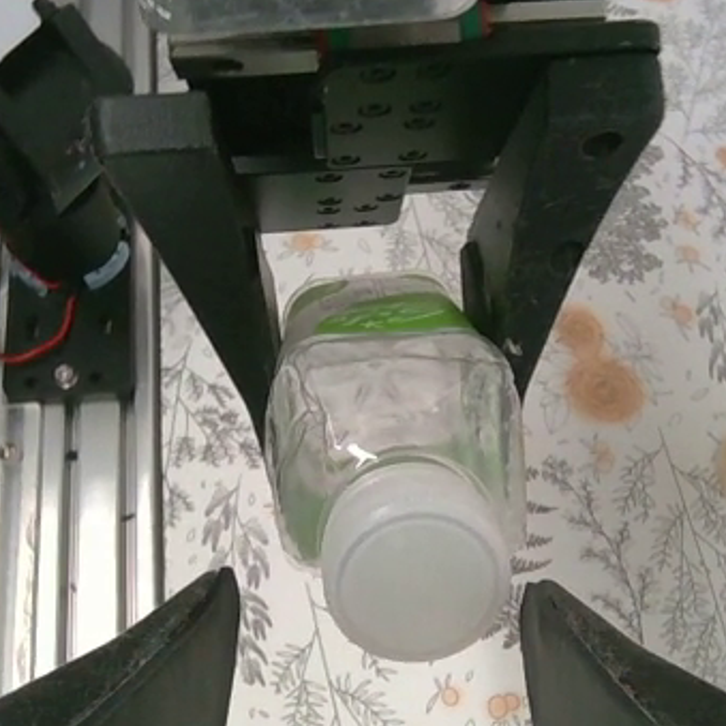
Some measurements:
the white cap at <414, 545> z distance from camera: 137 millimetres.
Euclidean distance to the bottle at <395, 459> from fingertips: 26 millimetres.
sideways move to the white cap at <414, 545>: Right: 6 millimetres.
